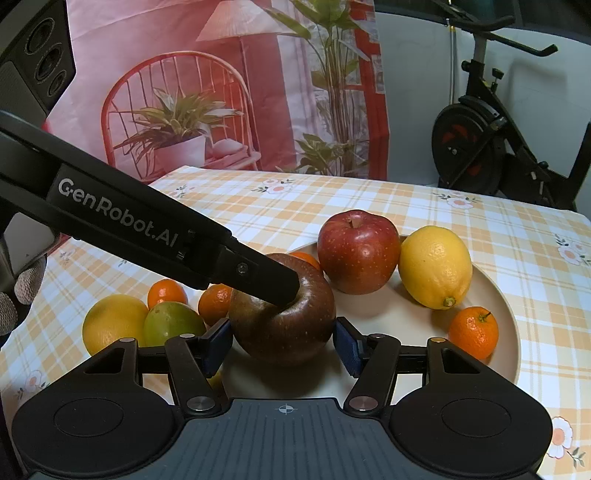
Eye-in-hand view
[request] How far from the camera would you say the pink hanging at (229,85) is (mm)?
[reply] The pink hanging at (229,85) sits about 612 mm away.
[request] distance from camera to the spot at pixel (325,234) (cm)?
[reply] It's about 19.6 cm away.
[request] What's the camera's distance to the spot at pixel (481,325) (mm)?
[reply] Somewhere near 130 mm.
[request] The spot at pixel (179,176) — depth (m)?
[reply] Close to 0.574 m.
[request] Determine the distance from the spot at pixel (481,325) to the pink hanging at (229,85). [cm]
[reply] Around 73.9 cm.
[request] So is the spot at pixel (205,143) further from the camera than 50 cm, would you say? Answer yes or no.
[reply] yes
